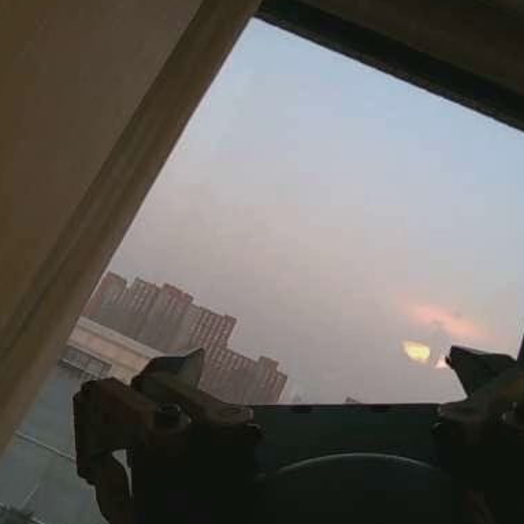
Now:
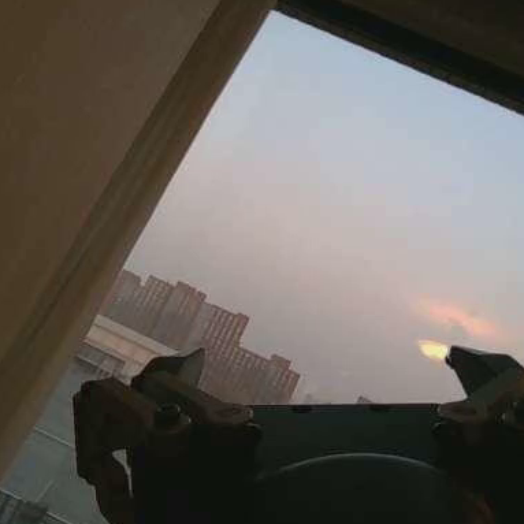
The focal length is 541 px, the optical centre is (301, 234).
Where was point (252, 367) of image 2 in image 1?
[240, 368]
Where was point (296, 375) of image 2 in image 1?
[283, 377]
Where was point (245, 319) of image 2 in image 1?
[232, 321]
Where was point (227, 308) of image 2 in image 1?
[214, 310]
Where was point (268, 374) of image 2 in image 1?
[256, 375]
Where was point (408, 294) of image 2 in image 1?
[391, 297]
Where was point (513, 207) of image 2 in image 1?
[493, 210]
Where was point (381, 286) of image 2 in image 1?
[364, 289]
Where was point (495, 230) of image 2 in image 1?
[476, 233]
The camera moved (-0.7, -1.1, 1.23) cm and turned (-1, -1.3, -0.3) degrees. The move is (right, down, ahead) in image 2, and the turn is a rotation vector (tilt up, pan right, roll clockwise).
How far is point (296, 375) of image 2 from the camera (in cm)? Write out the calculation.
Match in image 1: (283, 377)
Lens distortion: small
Corrected for the turn = (283, 377) rotated by (1, 1.3, 0.3) degrees = (295, 367)
Parallax in y = 367 - 375 = -8 px, too small to triangulate
Estimated depth ≈ 94.1 cm
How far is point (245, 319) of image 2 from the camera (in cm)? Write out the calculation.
Match in image 1: (232, 321)
Lens distortion: small
Corrected for the turn = (232, 321) rotated by (1, 1.3, 0.3) degrees = (244, 311)
Parallax in y = 311 - 319 = -8 px, too small to triangulate
Estimated depth ≈ 95.6 cm
